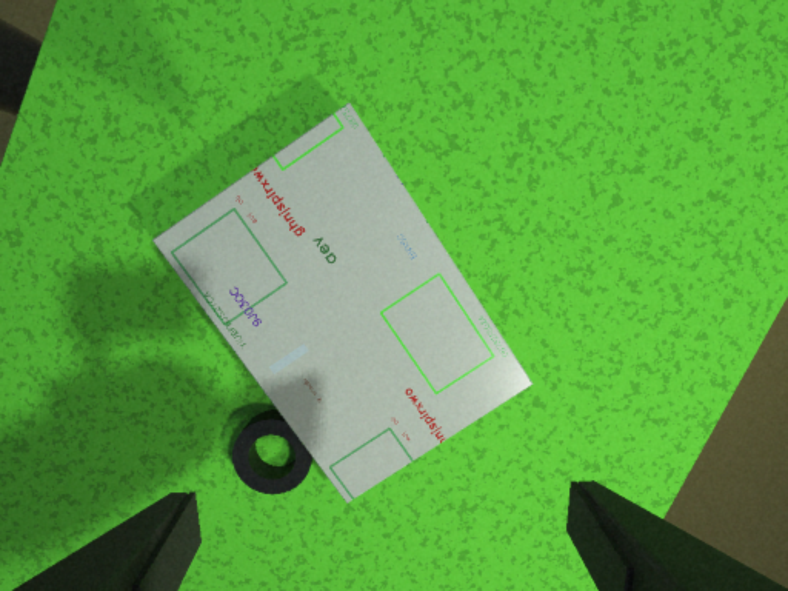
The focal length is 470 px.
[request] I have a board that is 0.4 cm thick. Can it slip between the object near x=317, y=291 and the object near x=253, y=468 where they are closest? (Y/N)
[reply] Y
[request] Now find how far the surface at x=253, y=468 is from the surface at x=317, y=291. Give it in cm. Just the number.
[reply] 13.9
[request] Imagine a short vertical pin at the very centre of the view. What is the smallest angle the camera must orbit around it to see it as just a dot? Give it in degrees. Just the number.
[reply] 8
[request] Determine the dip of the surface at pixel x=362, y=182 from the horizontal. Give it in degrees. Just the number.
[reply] 0
